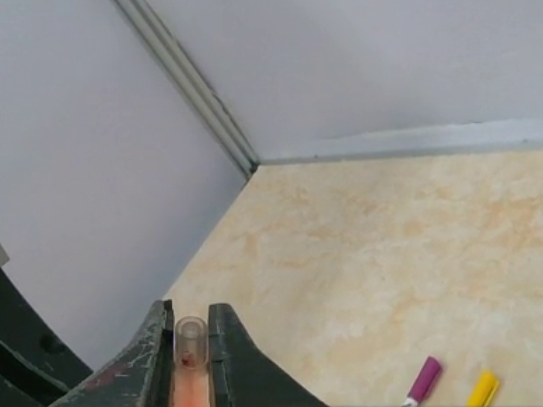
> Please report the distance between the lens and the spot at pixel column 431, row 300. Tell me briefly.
The spot at pixel column 431, row 300 has a depth from the camera of 53.3 cm.
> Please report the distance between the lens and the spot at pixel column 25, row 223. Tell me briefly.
The spot at pixel column 25, row 223 has a depth from the camera of 70.6 cm.
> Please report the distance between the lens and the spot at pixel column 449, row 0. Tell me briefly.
The spot at pixel column 449, row 0 has a depth from the camera of 58.9 cm.
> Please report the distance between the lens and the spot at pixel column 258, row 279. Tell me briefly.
The spot at pixel column 258, row 279 has a depth from the camera of 69.7 cm.
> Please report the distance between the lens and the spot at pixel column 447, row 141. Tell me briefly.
The spot at pixel column 447, row 141 has a depth from the camera of 70.3 cm.
